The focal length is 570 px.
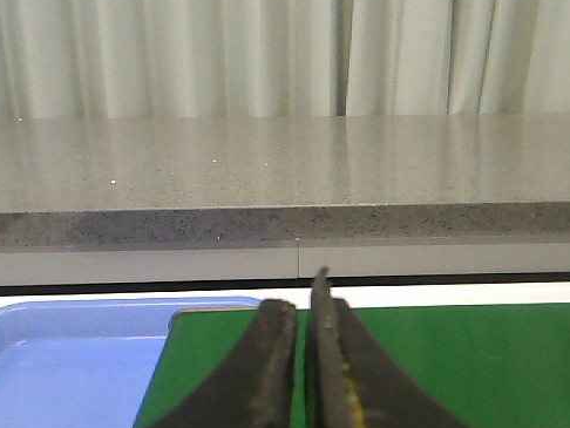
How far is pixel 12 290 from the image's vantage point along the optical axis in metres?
0.648

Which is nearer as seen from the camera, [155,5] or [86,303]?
[86,303]

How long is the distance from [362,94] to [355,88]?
20mm

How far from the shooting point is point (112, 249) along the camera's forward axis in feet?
2.057

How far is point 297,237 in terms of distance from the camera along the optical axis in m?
0.619

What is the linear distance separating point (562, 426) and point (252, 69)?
965 millimetres

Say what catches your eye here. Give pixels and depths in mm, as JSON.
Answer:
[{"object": "blue tray", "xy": [35, 333], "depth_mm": 542}]

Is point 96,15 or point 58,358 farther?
point 96,15

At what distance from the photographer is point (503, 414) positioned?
0.321m

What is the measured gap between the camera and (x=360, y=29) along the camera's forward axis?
113.2 cm

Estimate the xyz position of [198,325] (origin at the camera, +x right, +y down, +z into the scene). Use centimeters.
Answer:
(-6.3, 8.1, 42.4)

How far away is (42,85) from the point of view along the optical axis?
3.721 feet

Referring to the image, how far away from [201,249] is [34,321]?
174 mm

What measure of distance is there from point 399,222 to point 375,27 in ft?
2.138

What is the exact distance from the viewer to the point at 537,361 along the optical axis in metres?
0.368

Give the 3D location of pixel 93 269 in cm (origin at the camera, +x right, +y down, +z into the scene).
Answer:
(-20.9, 6.0, 63.9)

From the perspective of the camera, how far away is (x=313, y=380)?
9.6 cm
